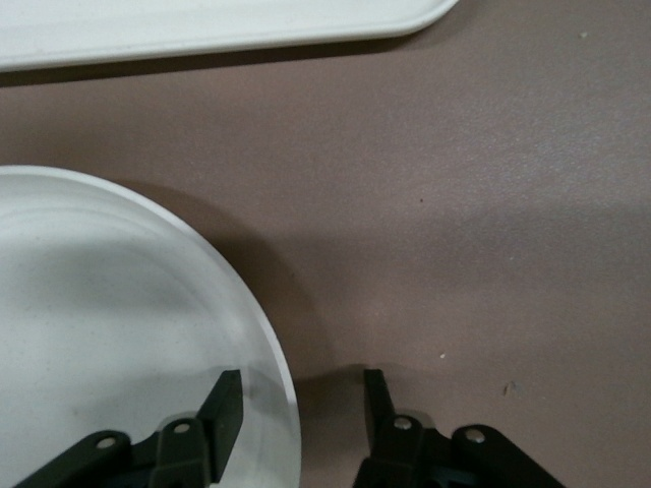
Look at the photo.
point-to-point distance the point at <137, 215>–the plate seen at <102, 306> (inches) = 1.7
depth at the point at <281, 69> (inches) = 6.1
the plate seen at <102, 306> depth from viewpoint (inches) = 6.2
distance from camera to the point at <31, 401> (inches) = 6.4
